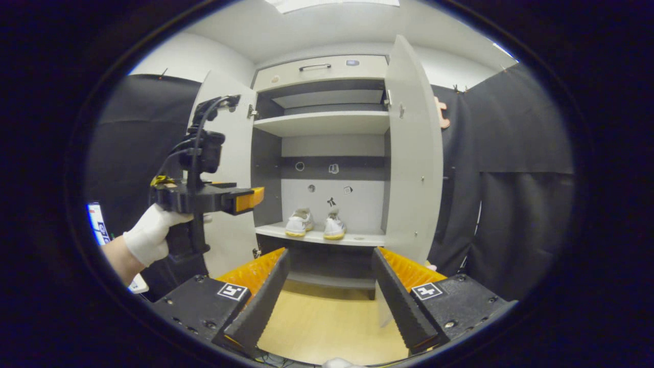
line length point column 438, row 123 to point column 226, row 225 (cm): 54.7
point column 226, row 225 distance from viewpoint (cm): 40.2
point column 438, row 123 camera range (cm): 15.4
